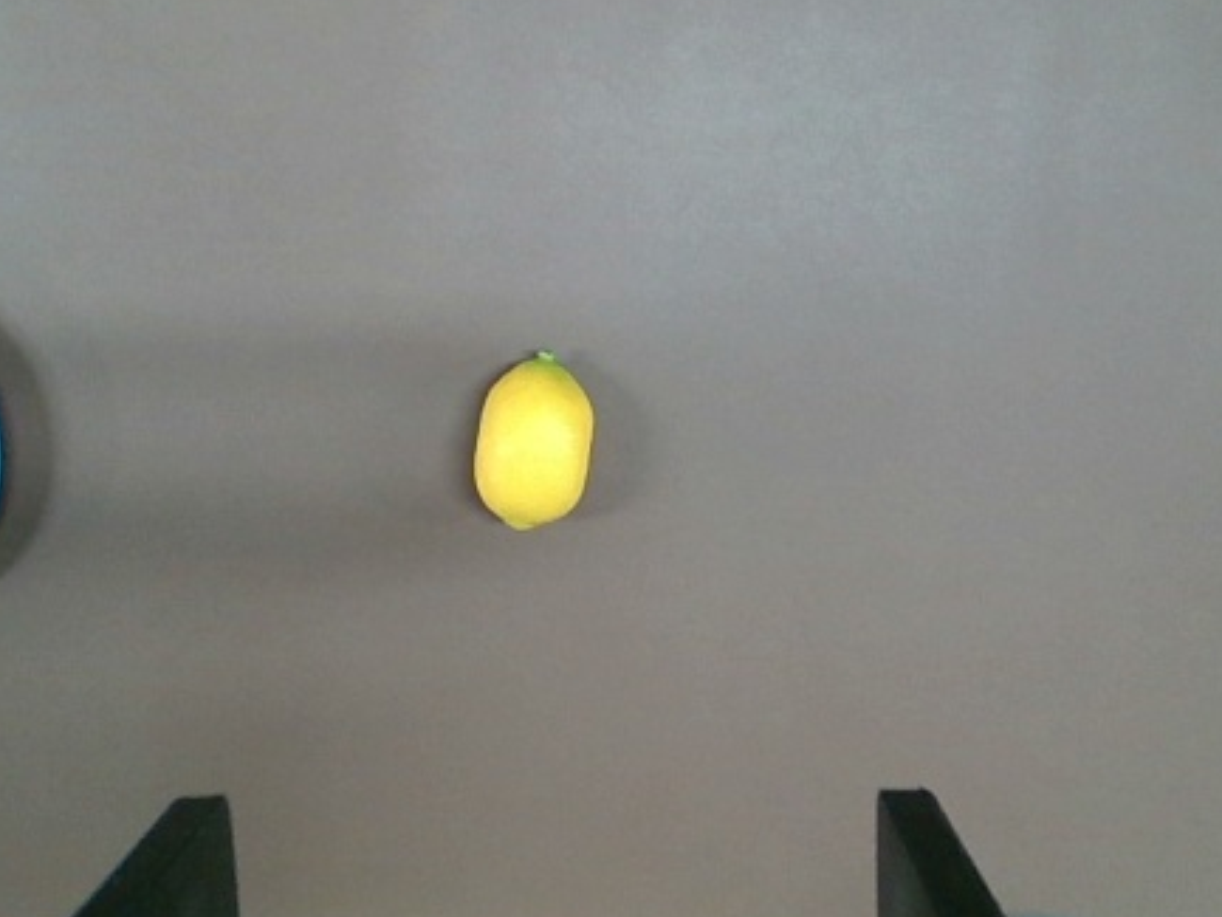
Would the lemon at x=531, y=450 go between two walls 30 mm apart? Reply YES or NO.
NO
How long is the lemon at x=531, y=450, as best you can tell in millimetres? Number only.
94
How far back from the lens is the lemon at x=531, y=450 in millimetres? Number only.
543
